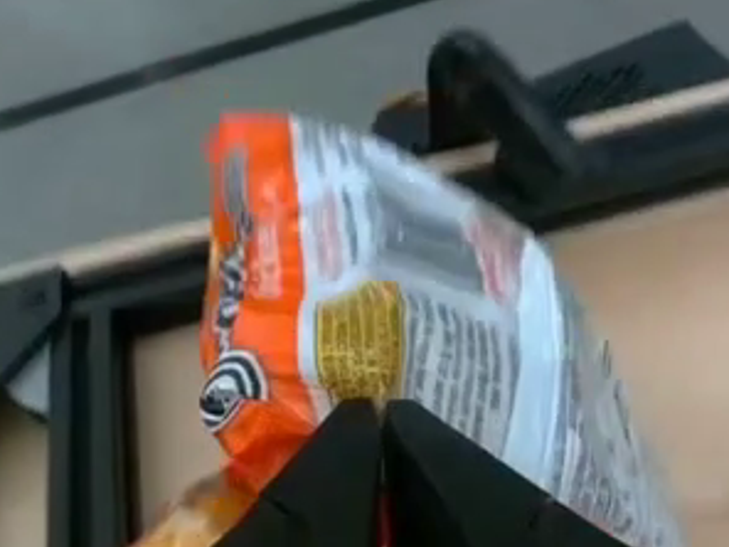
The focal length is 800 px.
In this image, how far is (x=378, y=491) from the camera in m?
0.079

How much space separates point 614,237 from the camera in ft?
0.878

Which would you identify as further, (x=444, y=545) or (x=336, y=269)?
(x=336, y=269)

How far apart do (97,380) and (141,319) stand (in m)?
0.030

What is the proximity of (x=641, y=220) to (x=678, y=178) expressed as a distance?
0.056 ft

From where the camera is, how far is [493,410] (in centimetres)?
13.6

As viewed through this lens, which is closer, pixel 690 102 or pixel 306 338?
pixel 306 338

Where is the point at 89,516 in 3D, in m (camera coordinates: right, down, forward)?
(-0.076, 0.067, 0.213)

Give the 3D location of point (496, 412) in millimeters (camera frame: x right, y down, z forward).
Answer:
(22, 24, 136)

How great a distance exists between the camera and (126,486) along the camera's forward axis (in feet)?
0.720

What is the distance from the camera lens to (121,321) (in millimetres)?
251

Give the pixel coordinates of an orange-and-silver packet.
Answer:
(410, 341)

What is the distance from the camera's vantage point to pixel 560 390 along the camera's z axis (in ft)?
0.483

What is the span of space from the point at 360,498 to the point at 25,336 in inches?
7.73

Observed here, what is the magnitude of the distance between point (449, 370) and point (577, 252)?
144 millimetres

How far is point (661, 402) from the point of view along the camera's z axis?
23.0cm

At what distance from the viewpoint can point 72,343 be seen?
0.240 meters
